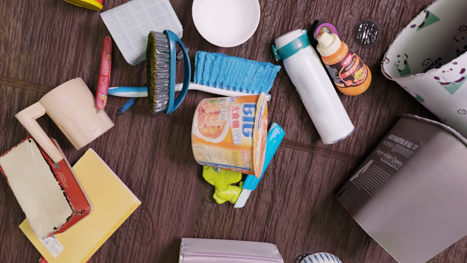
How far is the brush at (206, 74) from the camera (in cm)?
61.9
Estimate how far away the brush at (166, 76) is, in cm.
56.3
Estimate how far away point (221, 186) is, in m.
0.652
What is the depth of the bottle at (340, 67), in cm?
61.9
